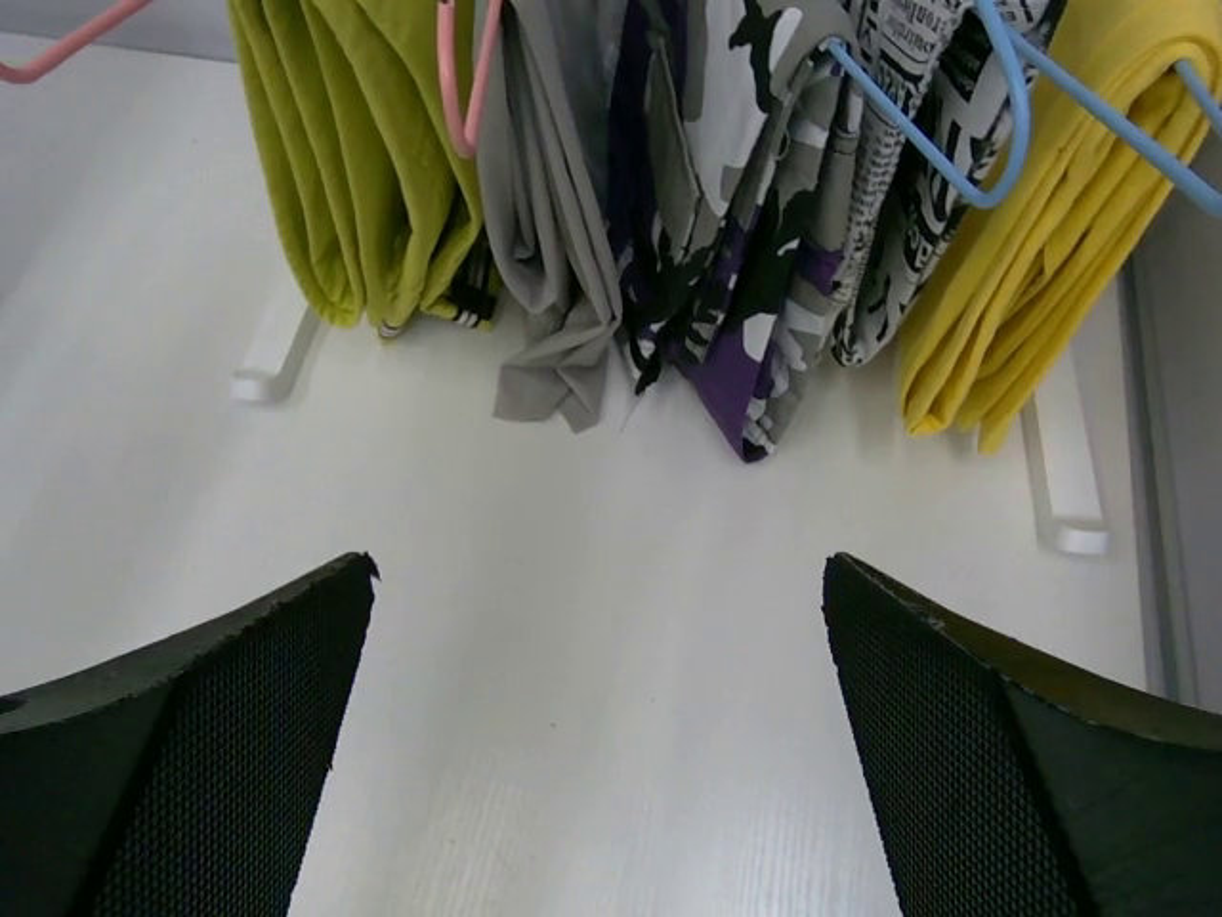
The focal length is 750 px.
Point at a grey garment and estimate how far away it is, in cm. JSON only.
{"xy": [548, 86], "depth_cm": 29.7}
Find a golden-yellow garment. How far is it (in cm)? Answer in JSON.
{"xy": [1028, 266], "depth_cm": 33.2}
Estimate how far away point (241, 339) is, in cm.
54.7
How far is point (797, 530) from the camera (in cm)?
46.9
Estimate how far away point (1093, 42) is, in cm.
28.5
